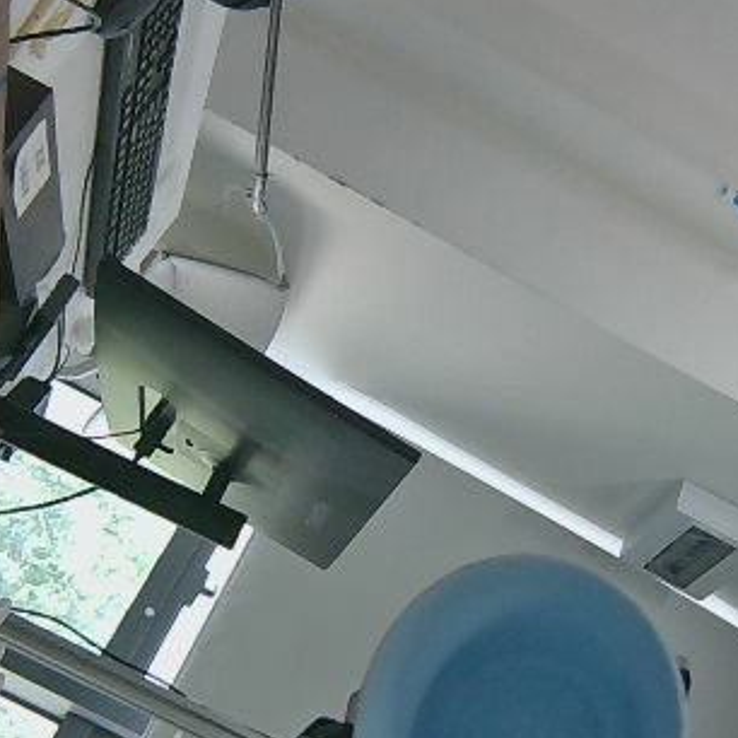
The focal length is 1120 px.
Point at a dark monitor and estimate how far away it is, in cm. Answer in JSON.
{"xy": [247, 435], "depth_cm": 108.2}
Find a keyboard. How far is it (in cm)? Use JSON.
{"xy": [141, 56], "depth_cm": 116.4}
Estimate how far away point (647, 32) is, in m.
2.555
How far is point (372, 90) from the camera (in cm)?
240.9
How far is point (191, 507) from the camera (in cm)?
115.7
